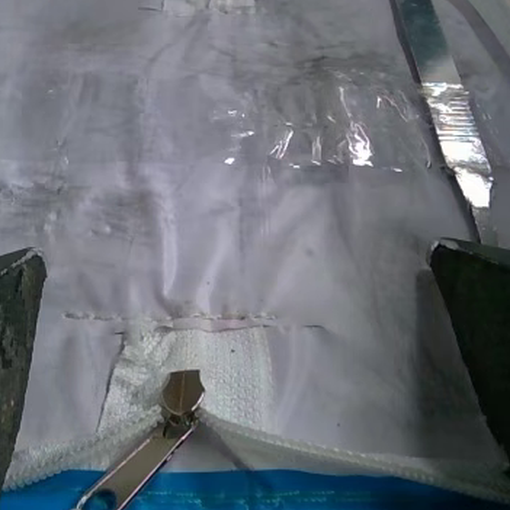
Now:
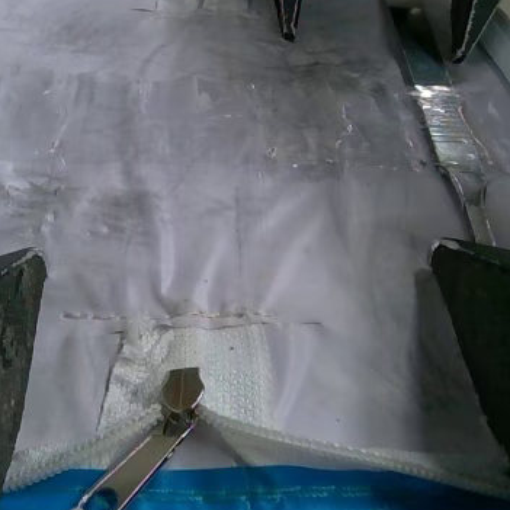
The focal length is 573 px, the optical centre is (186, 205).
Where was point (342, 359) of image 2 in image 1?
[343, 362]
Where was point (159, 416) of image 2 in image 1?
[159, 418]
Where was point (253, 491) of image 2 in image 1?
[252, 495]
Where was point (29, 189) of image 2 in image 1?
[33, 188]
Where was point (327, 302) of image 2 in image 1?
[330, 305]
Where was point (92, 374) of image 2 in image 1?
[93, 374]
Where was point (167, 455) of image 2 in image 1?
[167, 457]
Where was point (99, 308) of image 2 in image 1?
[101, 309]
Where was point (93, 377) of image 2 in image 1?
[94, 377]
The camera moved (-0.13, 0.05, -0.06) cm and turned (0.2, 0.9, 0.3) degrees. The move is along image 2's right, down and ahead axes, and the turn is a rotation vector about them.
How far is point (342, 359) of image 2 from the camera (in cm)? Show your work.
In image 1: (343, 362)
Lens distortion: small
Without the rotation = (343, 362) rotated by (-0.2, -0.9, -0.3) degrees = (334, 363)
Disparity in x = 334 - 342 = -8 px, too small to triangulate
Depth ≈ 9.1 cm
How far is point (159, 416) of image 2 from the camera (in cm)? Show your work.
In image 1: (159, 418)
Lens distortion: small
Without the rotation = (159, 418) rotated by (-0.2, -0.9, -0.3) degrees = (151, 421)
Disparity in x = 151 - 159 = -8 px, too small to triangulate
Depth ≈ 8.5 cm
